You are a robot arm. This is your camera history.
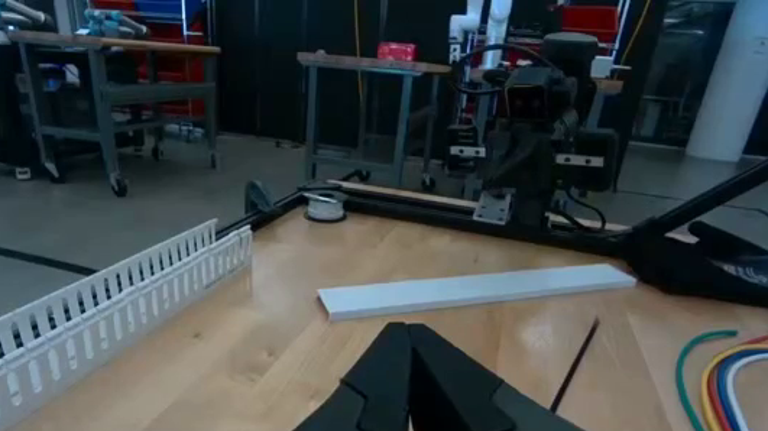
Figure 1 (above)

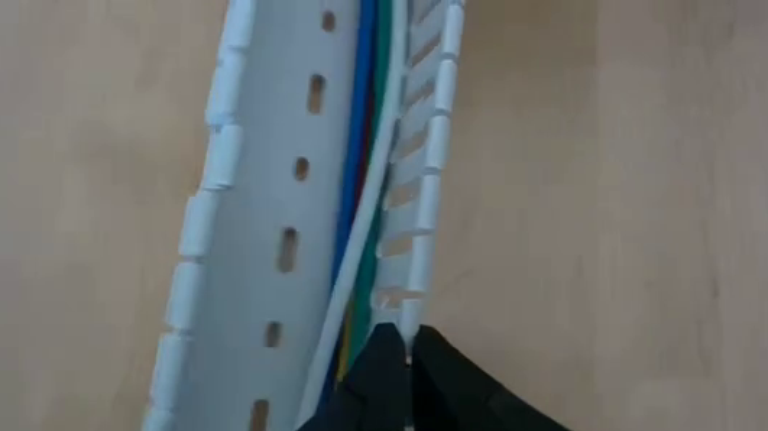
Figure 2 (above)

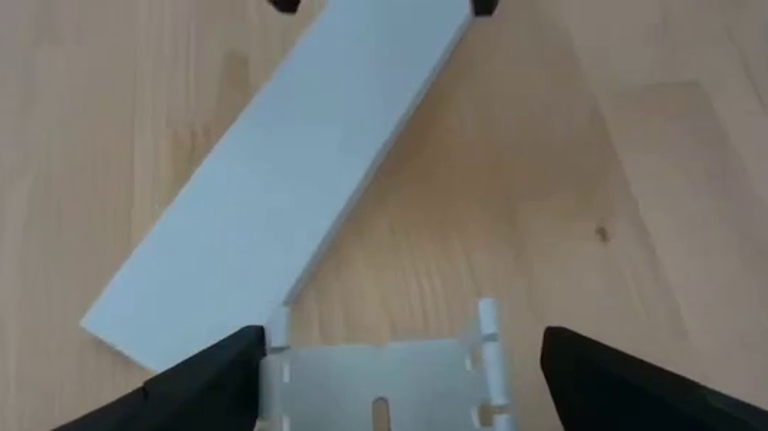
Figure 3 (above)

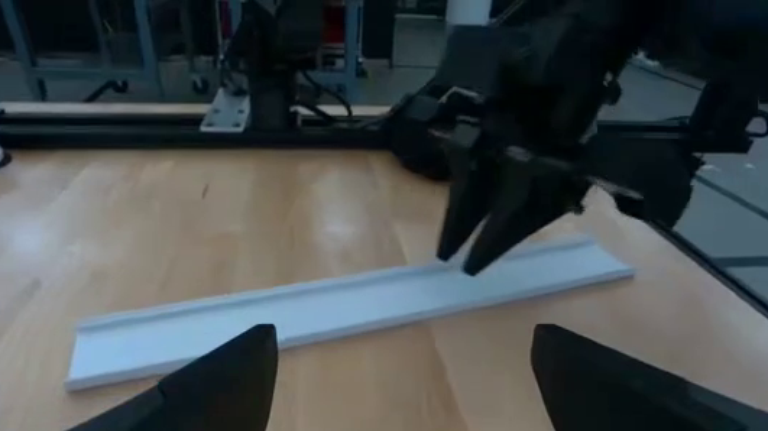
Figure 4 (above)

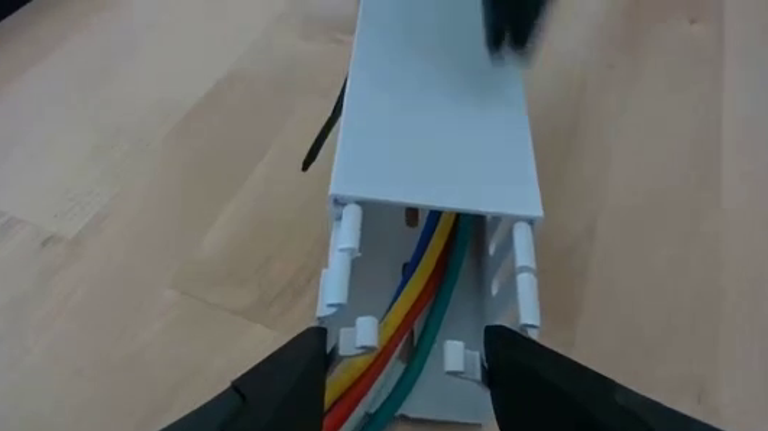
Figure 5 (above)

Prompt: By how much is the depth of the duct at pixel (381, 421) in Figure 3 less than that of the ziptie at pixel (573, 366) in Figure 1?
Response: 10.9 inches

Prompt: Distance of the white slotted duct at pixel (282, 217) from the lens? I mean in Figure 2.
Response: 5.4 inches

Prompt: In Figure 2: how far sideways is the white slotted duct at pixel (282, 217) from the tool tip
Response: 1.4 inches left

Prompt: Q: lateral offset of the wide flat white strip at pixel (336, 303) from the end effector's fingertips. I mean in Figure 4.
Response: 1.3 inches left

